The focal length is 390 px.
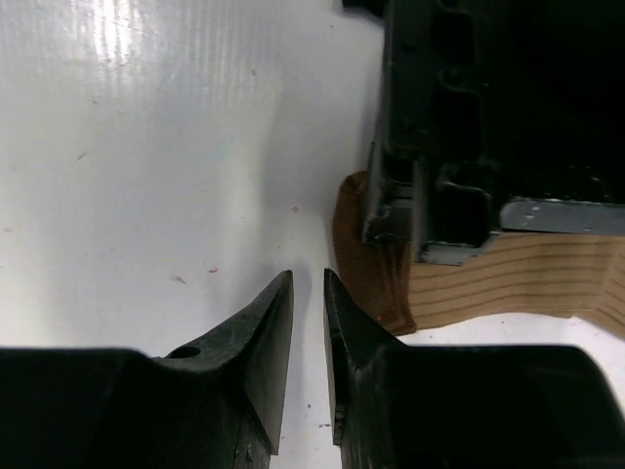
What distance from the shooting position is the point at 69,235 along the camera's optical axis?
0.478 feet

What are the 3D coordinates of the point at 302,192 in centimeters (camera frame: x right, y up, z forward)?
(-0.8, 1.7, 16.1)

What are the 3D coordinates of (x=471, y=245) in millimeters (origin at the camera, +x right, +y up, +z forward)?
(24, -2, 61)

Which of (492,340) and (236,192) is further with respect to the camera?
(492,340)

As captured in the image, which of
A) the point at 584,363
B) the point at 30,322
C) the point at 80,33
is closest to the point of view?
the point at 584,363

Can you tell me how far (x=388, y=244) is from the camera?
158 mm

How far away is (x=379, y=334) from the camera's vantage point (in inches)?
3.39

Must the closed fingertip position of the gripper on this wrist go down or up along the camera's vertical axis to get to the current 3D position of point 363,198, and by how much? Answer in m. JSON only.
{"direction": "up", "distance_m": 0.031}

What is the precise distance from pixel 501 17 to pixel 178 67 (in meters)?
0.111

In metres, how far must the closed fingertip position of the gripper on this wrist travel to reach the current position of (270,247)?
0.026

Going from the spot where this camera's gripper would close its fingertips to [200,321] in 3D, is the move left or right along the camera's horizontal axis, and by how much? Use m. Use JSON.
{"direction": "left", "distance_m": 0.047}

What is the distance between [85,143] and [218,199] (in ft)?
0.167

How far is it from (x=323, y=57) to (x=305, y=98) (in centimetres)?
1.7

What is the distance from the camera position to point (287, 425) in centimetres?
19.2

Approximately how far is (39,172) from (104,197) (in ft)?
0.074

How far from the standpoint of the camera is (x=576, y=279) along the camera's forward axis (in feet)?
0.594

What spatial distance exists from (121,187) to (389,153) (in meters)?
0.115

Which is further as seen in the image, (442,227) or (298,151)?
(298,151)

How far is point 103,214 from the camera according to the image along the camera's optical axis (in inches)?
5.76

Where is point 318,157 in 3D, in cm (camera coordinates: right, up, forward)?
(-0.1, 3.1, 15.9)

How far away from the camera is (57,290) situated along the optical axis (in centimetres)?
15.0

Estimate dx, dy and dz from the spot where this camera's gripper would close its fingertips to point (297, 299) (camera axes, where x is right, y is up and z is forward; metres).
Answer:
(-0.005, -0.012, 0.025)

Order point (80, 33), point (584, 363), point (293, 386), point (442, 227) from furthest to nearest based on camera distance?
point (293, 386) > point (80, 33) > point (442, 227) > point (584, 363)

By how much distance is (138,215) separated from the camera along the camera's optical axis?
149mm

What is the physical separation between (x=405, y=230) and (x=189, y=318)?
99mm

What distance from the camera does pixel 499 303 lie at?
0.185 metres

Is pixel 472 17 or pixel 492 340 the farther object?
pixel 492 340
